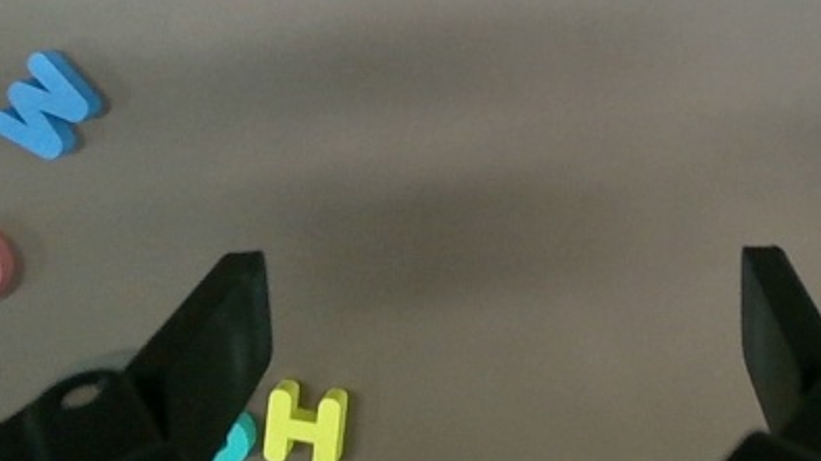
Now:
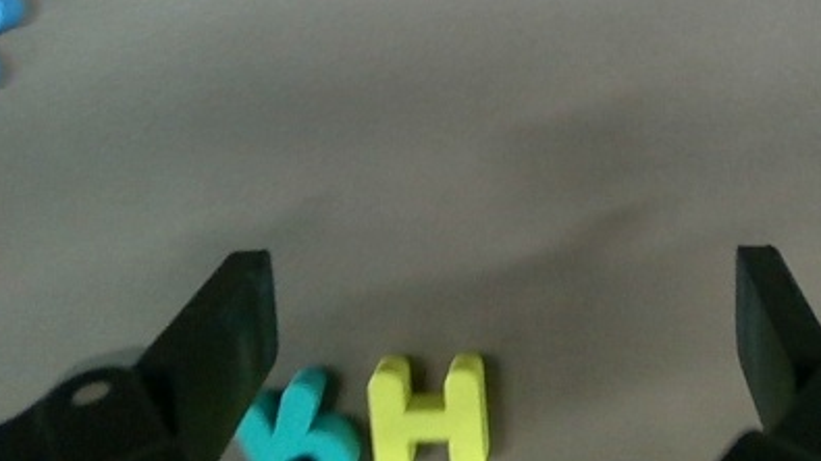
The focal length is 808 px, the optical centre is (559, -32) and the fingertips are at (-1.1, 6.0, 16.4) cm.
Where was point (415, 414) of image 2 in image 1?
[296, 421]
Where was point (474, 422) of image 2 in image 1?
[334, 433]
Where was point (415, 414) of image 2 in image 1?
[296, 421]
